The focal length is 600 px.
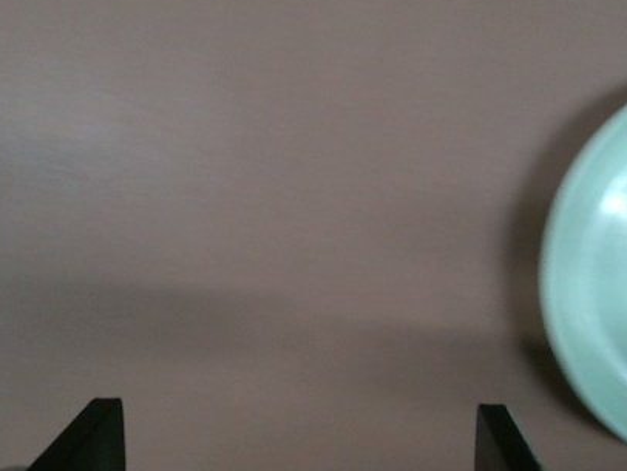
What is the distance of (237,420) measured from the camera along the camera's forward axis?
0.32 meters

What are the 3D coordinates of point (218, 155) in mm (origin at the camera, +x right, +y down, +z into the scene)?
(-48, -41, 307)

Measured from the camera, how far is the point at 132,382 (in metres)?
0.32

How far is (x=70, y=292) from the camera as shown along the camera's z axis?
1.043ft

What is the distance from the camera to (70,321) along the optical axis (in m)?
0.32

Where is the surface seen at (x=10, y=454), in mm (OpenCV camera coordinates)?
(-161, 116, 329)

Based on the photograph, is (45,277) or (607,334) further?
(45,277)

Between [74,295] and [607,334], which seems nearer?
[607,334]

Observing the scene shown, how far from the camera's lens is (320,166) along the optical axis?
30.5 centimetres

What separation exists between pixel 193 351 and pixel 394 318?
0.347 feet

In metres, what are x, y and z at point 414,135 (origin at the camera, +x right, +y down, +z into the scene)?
(0.051, -0.051, 0.300)

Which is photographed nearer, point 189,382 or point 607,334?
point 607,334

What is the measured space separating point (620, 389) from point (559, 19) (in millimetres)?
187

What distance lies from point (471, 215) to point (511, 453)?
0.19m

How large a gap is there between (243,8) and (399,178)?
117mm

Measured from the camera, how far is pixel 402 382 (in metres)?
0.31

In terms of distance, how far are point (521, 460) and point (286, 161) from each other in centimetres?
21.0

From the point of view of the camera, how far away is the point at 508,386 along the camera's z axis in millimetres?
310

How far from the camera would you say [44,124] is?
0.31 metres

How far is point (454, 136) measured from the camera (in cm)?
29.9

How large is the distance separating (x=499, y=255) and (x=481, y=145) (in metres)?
0.06
